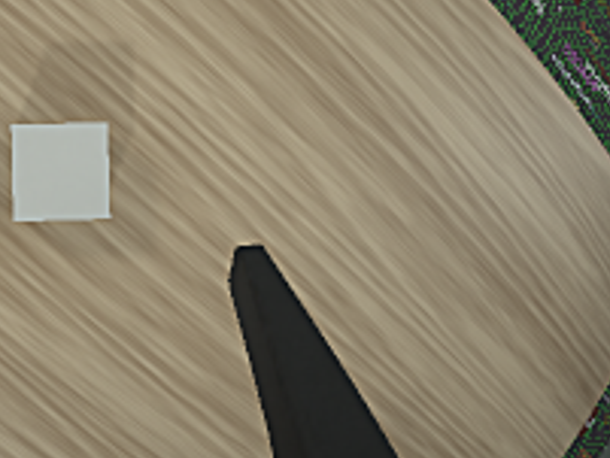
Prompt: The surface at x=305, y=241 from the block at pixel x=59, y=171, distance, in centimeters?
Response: 11.7 centimeters

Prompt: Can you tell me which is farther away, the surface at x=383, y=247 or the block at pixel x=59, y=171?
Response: the surface at x=383, y=247

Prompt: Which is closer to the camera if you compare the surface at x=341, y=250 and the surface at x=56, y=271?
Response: the surface at x=56, y=271

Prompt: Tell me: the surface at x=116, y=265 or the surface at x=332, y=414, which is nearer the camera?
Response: the surface at x=332, y=414

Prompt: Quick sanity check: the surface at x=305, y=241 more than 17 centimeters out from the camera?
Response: yes

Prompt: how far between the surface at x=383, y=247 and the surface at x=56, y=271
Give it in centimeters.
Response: 14.8 centimeters

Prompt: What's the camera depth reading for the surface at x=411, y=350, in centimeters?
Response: 31.8 centimeters

